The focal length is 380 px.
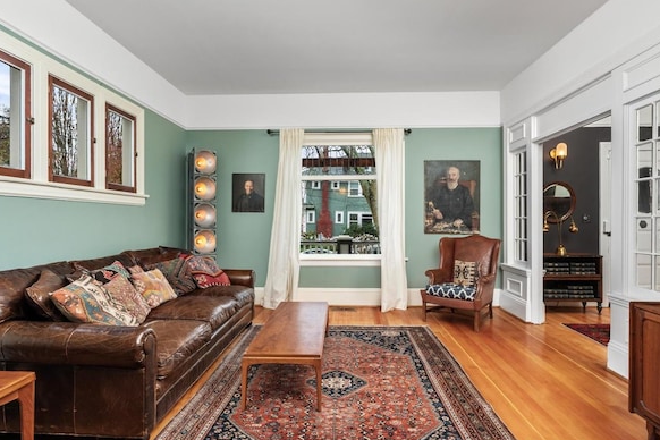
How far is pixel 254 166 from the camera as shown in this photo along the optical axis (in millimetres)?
5589

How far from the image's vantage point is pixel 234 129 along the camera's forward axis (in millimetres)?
5602

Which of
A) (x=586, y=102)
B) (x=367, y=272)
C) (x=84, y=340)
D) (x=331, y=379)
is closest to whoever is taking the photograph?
(x=84, y=340)

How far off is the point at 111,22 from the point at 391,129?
3.43 meters

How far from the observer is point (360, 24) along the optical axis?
3.52m

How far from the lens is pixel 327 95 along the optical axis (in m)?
5.46

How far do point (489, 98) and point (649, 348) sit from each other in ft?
13.7

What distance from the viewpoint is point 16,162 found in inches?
110

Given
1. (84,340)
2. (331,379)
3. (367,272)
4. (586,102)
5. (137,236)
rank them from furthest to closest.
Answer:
(367,272)
(137,236)
(586,102)
(331,379)
(84,340)

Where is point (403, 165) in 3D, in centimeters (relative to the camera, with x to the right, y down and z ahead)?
(103, -77, 534)

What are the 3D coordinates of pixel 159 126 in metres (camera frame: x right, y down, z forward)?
(-2.12, -1.16, 4.82)

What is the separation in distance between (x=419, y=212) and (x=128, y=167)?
3699 millimetres

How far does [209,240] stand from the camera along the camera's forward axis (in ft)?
16.4

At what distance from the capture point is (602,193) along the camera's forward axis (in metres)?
5.46

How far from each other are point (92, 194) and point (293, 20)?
2392 millimetres

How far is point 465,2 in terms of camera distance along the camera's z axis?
10.3ft

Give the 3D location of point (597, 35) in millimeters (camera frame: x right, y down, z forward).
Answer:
(2326, -1603, 3266)

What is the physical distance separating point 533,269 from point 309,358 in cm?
335

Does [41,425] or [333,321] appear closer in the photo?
[41,425]

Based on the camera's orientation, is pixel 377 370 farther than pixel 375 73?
No

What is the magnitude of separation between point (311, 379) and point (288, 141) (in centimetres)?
350

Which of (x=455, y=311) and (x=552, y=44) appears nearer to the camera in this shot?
(x=552, y=44)

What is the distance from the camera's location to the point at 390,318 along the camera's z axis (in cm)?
478
